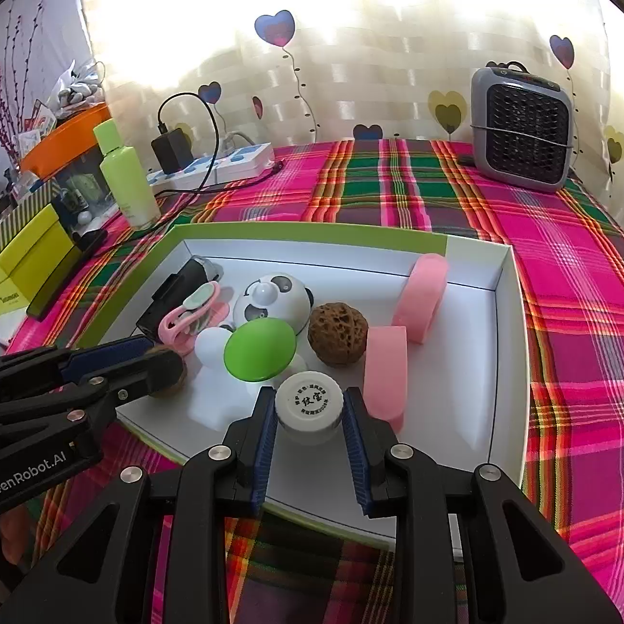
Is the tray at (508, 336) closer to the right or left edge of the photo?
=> right
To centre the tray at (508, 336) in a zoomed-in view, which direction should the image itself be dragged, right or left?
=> left
